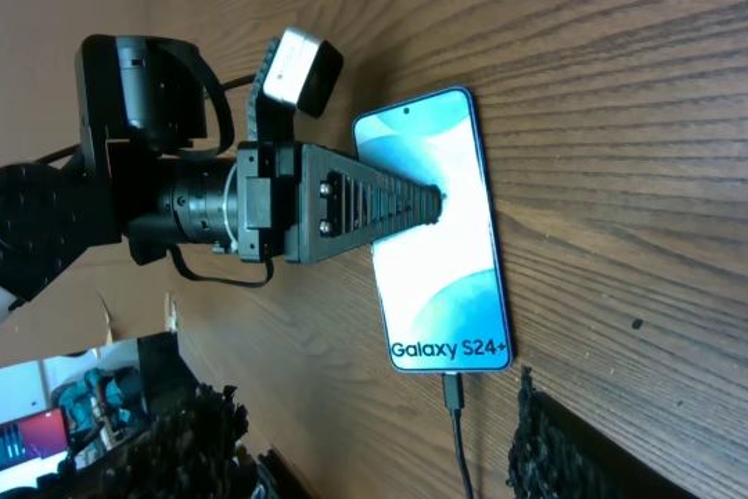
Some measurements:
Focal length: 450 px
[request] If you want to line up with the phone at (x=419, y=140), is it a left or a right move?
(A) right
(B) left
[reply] A
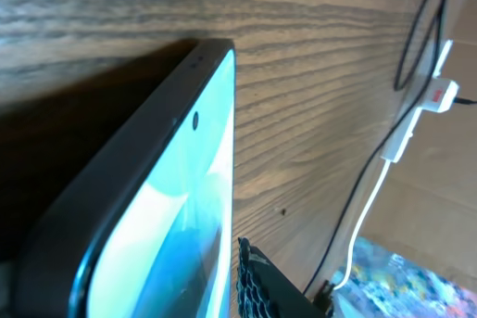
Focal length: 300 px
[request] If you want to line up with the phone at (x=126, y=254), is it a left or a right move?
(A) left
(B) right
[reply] A
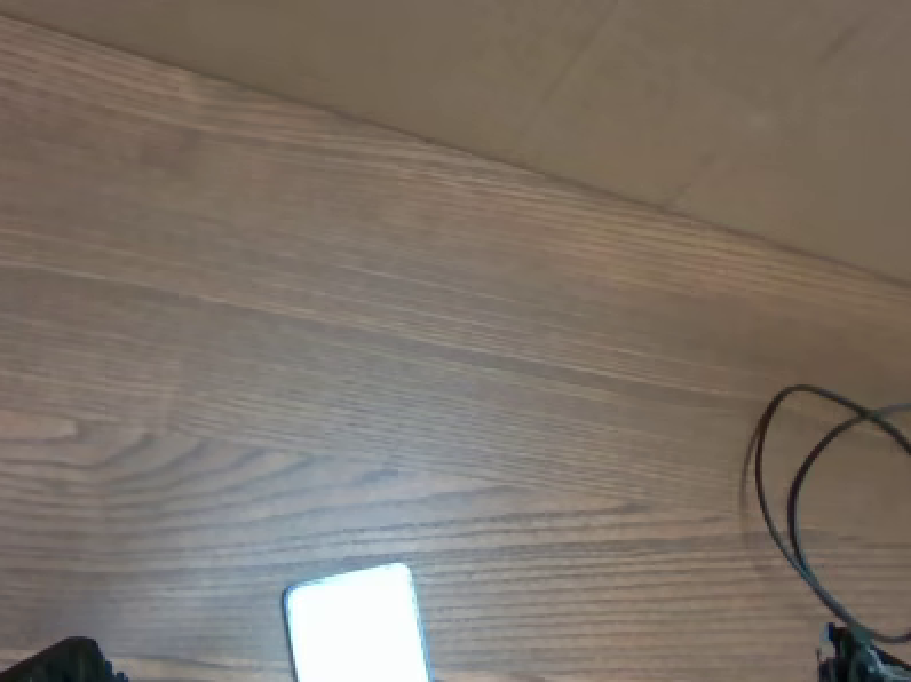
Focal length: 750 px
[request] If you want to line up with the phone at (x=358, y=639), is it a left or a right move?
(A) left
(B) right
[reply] A
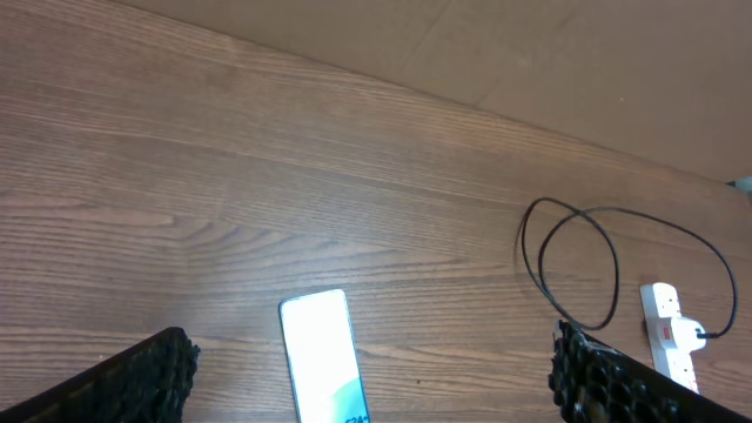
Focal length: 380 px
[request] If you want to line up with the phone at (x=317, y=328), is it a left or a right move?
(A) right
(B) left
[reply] B
